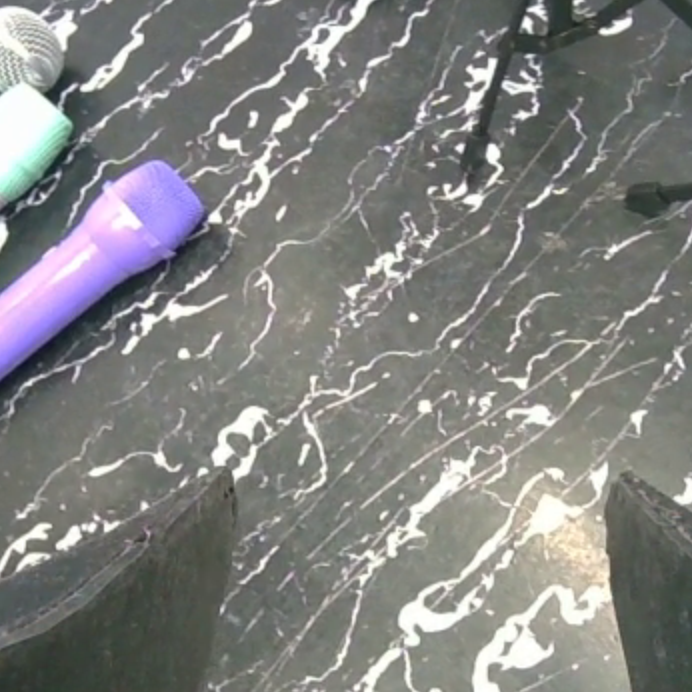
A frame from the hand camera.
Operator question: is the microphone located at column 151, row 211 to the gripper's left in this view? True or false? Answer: true
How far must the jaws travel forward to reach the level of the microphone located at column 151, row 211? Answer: Looks like 25.2 cm.
